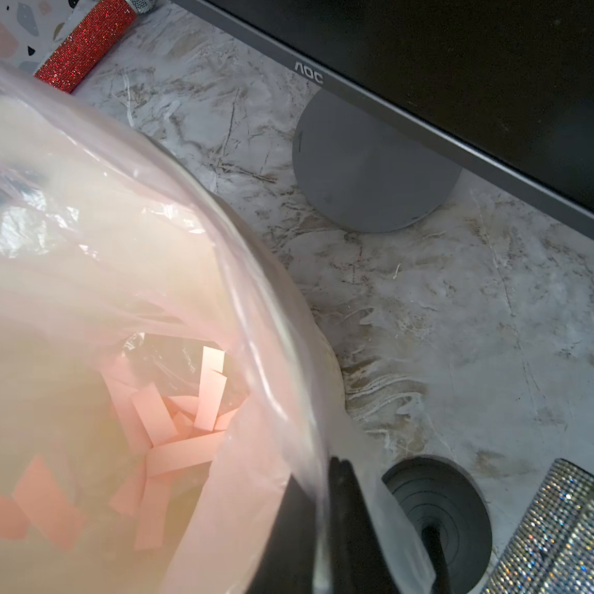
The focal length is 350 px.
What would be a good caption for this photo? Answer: Peach paper strips in a bag-lined container beside a monitor on a marbled surface.
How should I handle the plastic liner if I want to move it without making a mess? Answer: Gather its edges together gently and lift it slowly so it doesn't tear or spill what's inside.
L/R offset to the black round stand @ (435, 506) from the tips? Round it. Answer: right 0.11 m
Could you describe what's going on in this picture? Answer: A bin-like container lined with a translucent pinkish plastic bag holds some peach-coloured paper strips, with dark gripper jaws at its rim. Around it on a marbled surface are a monitor on a round grey base, a dark round object and some glittery items.
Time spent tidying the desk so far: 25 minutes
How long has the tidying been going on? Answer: 25 minutes
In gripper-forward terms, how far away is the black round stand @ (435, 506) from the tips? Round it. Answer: 0.15 m
